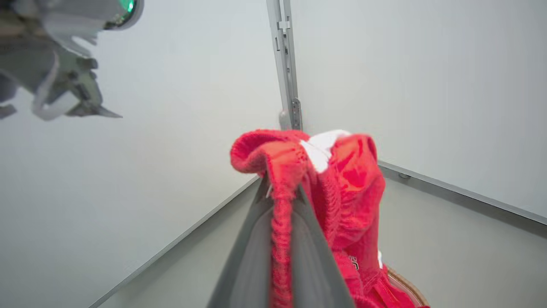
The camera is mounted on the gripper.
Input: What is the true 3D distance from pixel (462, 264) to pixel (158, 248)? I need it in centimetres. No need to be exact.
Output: Around 76 cm.
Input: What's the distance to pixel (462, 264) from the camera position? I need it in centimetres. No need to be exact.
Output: Depth: 47 cm.
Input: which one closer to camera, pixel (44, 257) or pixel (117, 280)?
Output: That's pixel (44, 257).
